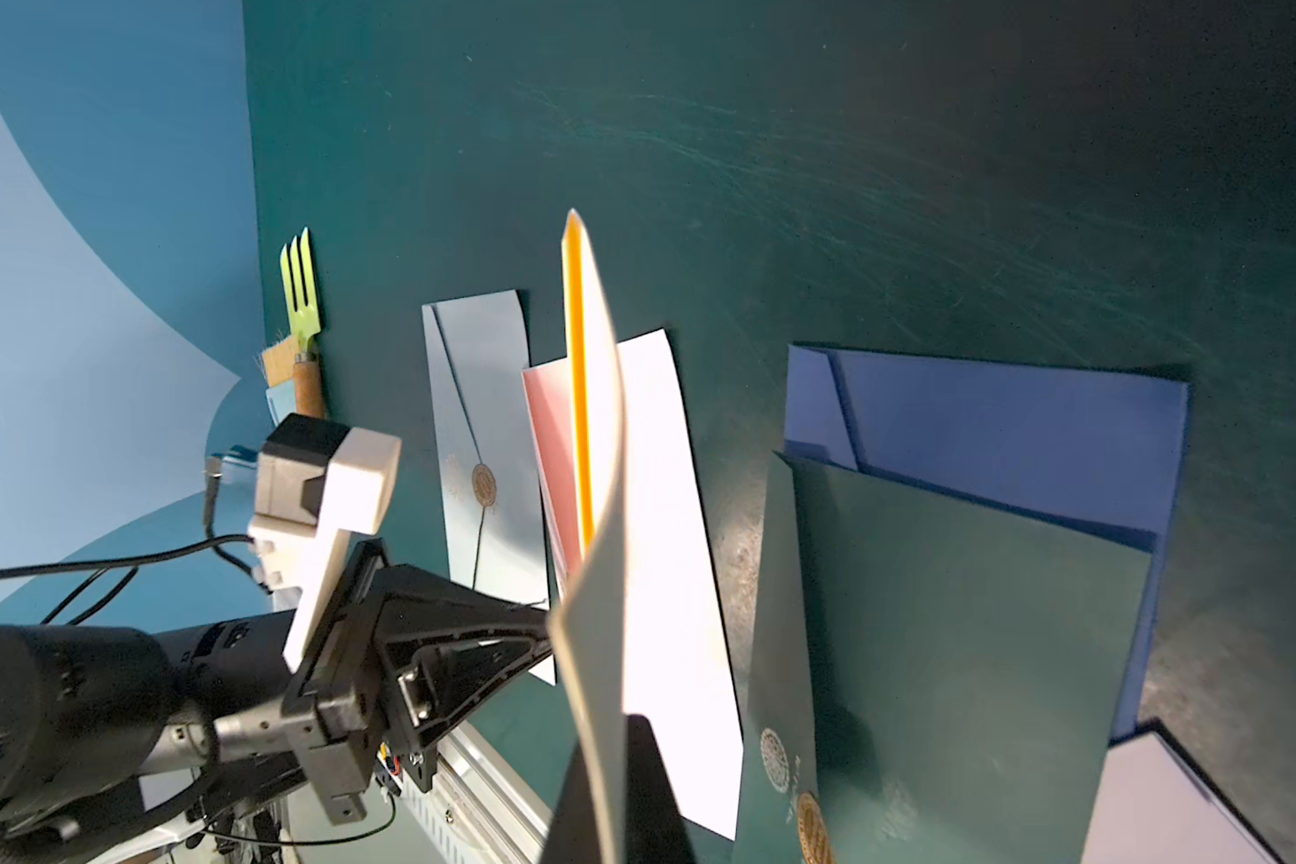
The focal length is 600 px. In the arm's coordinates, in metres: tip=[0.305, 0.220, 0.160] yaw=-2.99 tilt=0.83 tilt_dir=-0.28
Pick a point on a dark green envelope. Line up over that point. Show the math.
Dark green envelope: at (970, 609)
Going straight down, the gripper lands at: (913, 530)
Error right in the image ≈ 0.018 m
Error up in the image ≈ -0.021 m
Image right, in the arm's axes = (cos(yaw), sin(yaw)) = (cos(-2.99), sin(-2.99)) = (-0.989, -0.151)
Image up, in the arm's axes = (-sin(yaw), cos(yaw)) = (0.151, -0.989)
Move = error right × image right + error up × image up = 0.018 × (-0.989, -0.151) + (-0.021) × (0.151, -0.989) = (-0.021, 0.018) m
Goal = tip + move = (0.305, 0.220) + (-0.021, 0.018) = (0.284, 0.238) m
Distance to move = √((-0.021)² + 0.018²) = 0.028 m
Already lined up (within 0.02 m)? 0.028 ≥ 0.02, so no
